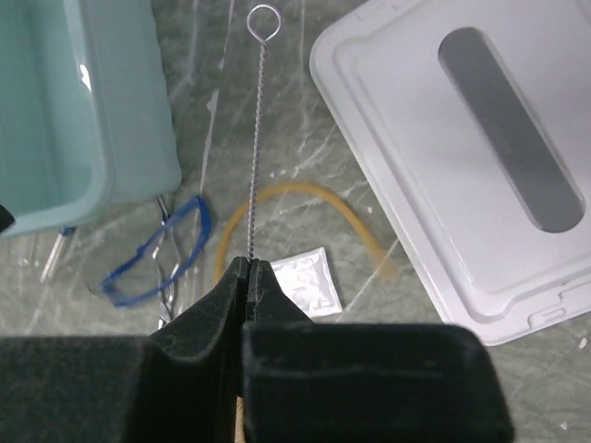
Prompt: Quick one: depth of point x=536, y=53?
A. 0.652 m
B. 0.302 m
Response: B

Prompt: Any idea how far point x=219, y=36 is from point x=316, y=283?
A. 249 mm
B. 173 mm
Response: A

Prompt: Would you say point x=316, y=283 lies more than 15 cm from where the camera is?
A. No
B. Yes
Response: B

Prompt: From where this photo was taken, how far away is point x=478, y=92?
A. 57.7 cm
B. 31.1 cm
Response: B

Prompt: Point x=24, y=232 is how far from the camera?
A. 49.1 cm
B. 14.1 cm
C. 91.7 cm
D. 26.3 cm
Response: D

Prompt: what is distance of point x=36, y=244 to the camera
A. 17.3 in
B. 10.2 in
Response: A

